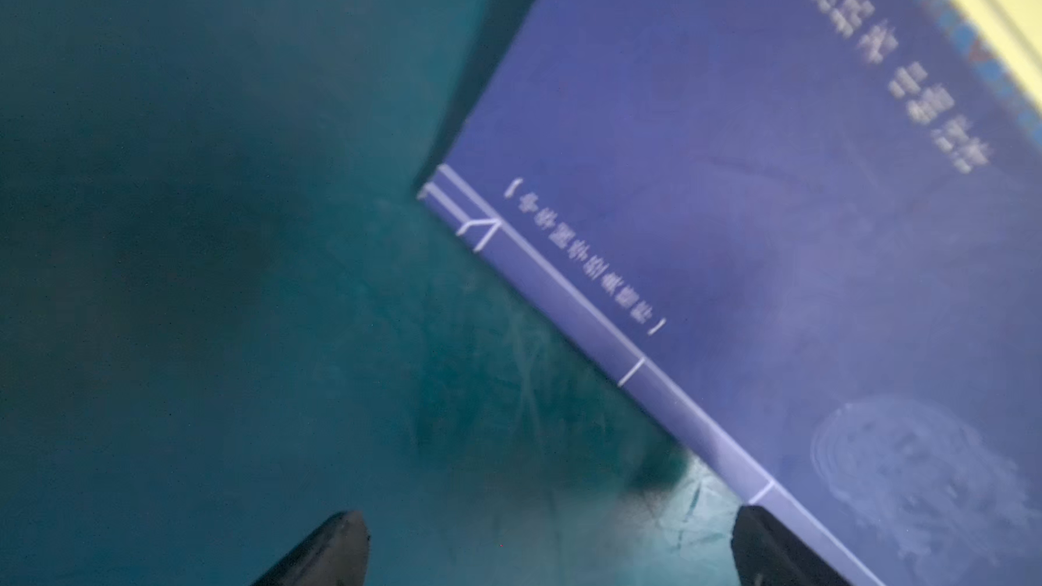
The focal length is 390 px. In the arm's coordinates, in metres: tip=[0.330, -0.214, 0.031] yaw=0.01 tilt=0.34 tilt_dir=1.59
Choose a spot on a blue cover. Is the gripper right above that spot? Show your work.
Blue cover: pixel (762, 177)
Where the gripper would land: (553, 453)
Offset right in the image ≈ 0.048 m
Offset up in the image ≈ 0.072 m
Image right, in the arm's axes = (cos(yaw), sin(yaw)) = (cos(0.01), sin(0.01)) = (1.000, 0.010)
Image up, in the arm's axes = (-sin(yaw), cos(yaw)) = (-0.010, 1.000)
Move = offset right × image right + offset up × image up = 0.048 × (1.000, 0.010) + 0.072 × (-0.010, 1.000) = (0.047, 0.072) m
Goal = tip + move = (0.330, -0.214) + (0.047, 0.072) = (0.377, -0.142) m
Distance to move = √(0.047² + 0.072²) = 0.086 m
Lined up (within 0.02 m)? 0.086 ≥ 0.02, so no
